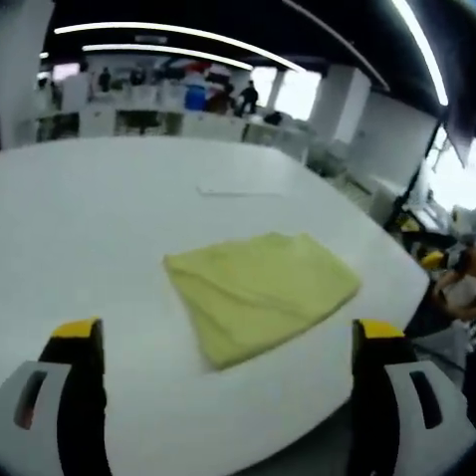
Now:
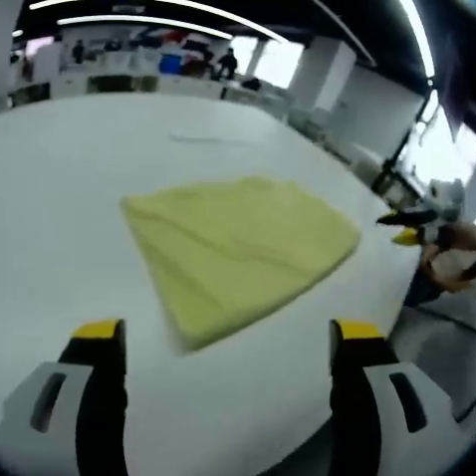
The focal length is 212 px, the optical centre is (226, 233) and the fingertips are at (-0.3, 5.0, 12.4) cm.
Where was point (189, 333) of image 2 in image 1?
[215, 359]
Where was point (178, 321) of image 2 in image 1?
[207, 350]
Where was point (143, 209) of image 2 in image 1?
[181, 267]
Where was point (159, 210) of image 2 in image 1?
[195, 268]
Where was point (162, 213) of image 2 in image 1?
[197, 271]
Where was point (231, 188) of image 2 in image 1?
[253, 247]
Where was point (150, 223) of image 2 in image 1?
[187, 279]
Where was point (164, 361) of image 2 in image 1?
[195, 377]
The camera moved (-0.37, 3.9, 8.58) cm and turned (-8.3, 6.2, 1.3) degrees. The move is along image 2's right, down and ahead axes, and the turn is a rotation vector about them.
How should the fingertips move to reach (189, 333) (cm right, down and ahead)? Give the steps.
Same point in image 1: (215, 359)
Lens distortion: too large to triangulate
Estimated depth: about 17.3 cm
Right of the camera: about -3.2 cm
Down from the camera: about 9.0 cm
From the fingertips = (right, down, depth) - fingertips = (-3.2, 9.0, 17.3) - (-0.3, 5.0, 12.4) = (-2.9, 4.0, 4.9) cm
If I closed now, would that point be between the fingertips? no
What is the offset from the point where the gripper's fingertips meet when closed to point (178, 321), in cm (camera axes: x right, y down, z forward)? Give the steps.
Same point in image 1: (207, 350)
Lens distortion: too large to triangulate
Estimated depth: about 17.7 cm
Right of the camera: about -4.3 cm
Down from the camera: about 7.9 cm
From the fingertips = (right, down, depth) - fingertips = (-4.3, 7.9, 17.7) - (-0.3, 5.0, 12.4) = (-4.0, 2.9, 5.3) cm
If I closed now, would that point be between the fingertips? no
